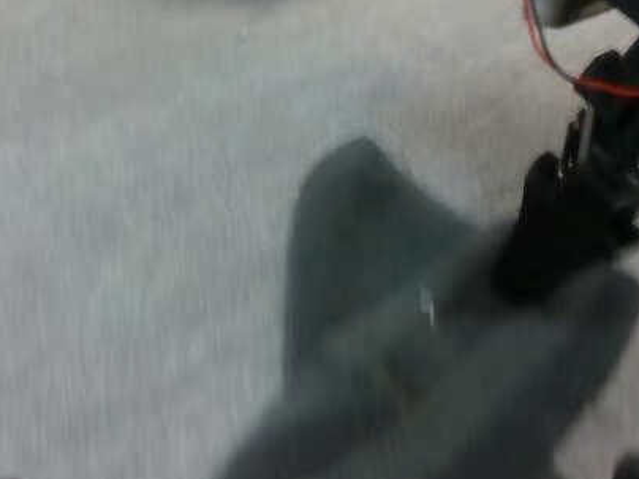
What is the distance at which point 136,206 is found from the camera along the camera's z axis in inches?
18.06

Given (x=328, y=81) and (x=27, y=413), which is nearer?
(x=27, y=413)

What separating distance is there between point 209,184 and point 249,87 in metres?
0.075

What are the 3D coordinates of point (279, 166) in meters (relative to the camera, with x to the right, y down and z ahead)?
(-0.021, -0.037, 0.494)

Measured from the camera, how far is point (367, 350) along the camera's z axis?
0.431 metres

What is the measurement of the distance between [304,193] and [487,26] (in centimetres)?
19.3

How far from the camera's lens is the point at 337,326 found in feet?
1.448

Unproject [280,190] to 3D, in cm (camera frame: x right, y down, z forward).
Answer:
(-2.0, -2.5, 48.5)

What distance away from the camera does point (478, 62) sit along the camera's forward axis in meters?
0.578

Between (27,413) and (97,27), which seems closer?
(27,413)

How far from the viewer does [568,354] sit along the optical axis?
1.505 feet

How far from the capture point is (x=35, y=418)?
0.383 m

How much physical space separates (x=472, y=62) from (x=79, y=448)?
329 millimetres

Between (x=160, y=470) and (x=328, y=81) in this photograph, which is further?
(x=328, y=81)

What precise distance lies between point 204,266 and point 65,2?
19.0 cm

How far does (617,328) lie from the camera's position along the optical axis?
0.474m

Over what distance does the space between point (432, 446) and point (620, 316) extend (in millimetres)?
128

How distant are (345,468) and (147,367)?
93 mm

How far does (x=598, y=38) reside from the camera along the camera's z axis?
0.615 metres

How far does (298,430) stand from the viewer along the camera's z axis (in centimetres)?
40.5

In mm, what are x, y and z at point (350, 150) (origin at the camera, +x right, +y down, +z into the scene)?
(16, -47, 511)
